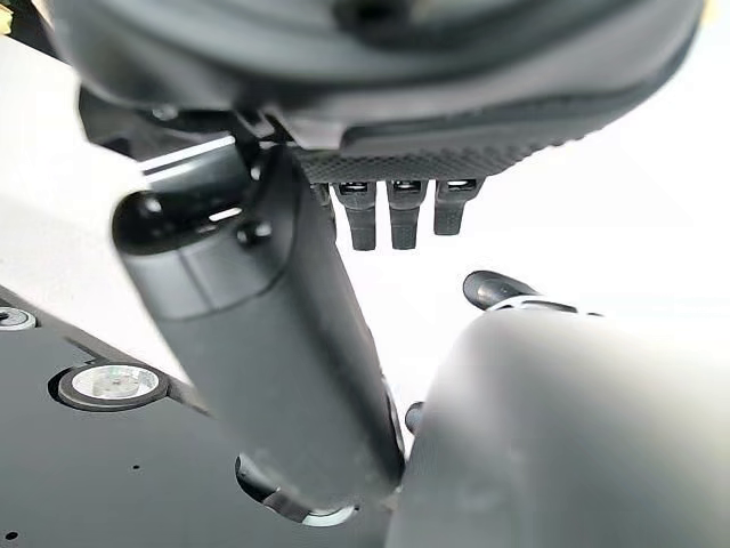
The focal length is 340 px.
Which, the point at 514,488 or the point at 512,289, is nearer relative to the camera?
the point at 514,488

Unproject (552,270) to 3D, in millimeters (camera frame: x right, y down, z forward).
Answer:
(299, -19, 537)

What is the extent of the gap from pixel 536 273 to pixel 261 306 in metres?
0.566

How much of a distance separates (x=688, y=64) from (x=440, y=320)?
1.665 ft

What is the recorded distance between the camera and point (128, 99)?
0.162ft

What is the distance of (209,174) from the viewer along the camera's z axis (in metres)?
0.060

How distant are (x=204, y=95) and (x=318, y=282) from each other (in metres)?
0.035

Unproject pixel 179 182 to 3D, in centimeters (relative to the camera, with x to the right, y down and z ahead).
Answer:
(-3.2, -1.8, 6.0)

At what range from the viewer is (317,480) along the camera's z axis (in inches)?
3.39

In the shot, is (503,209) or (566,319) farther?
(503,209)

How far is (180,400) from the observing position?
2.392ft

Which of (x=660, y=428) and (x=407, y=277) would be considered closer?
(x=660, y=428)

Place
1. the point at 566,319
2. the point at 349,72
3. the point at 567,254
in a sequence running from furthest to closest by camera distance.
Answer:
the point at 567,254
the point at 566,319
the point at 349,72

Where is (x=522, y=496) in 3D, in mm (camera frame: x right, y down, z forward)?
(38, 51, 80)

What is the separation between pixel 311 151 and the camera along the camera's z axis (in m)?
0.077

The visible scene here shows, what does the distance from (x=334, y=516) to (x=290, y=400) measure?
0.600m

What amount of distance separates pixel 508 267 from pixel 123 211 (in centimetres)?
56.6

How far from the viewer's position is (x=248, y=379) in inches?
2.68

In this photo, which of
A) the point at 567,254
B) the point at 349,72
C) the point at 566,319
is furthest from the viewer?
the point at 567,254

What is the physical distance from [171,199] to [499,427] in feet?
0.324

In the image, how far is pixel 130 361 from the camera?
0.789 m

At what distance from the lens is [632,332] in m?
0.125

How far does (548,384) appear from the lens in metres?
0.103
